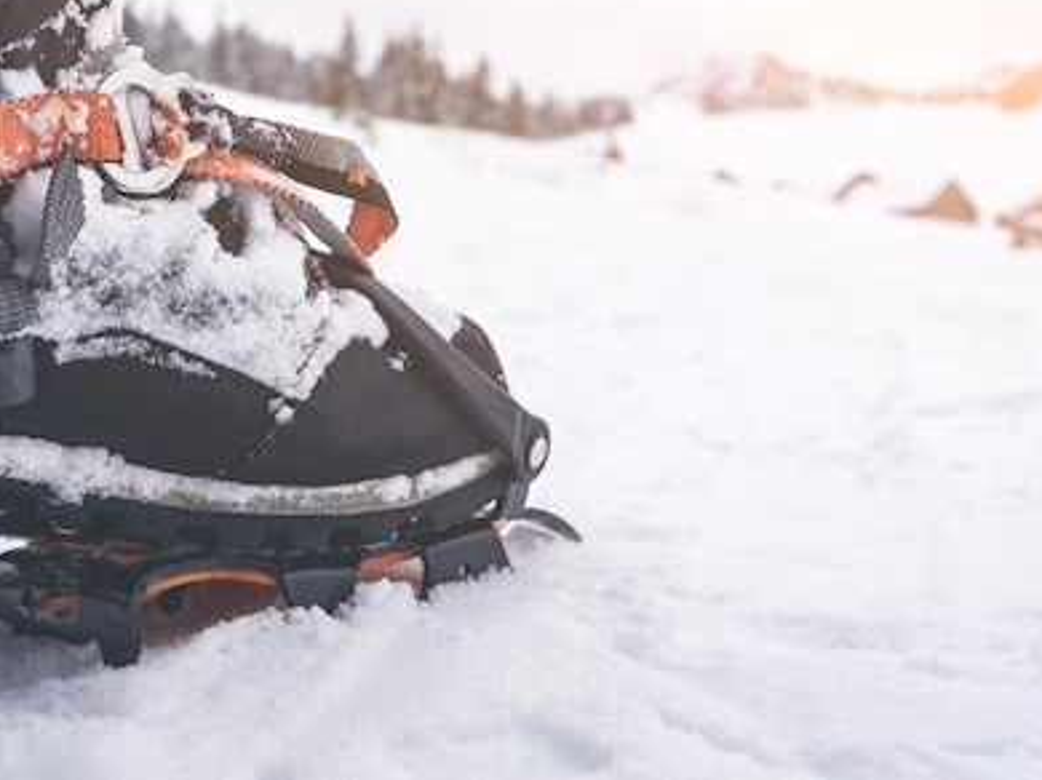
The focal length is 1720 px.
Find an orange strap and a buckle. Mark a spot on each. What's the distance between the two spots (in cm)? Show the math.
Orange strap: at (169, 145), depth ≈ 45.4 cm
Buckle: at (145, 137), depth ≈ 45.3 cm
Gap in the image plane ≈ 0.7 cm
Depth gap = 45.4 - 45.3 = 0.1 cm
Distance = sqrt(gap in the image plane^2 + depth gap^2) = sqrt(0.7^2 + 0.1^2) = 0.7 cm
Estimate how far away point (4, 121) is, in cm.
42.9
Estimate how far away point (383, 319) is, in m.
0.517
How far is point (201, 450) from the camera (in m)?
0.470
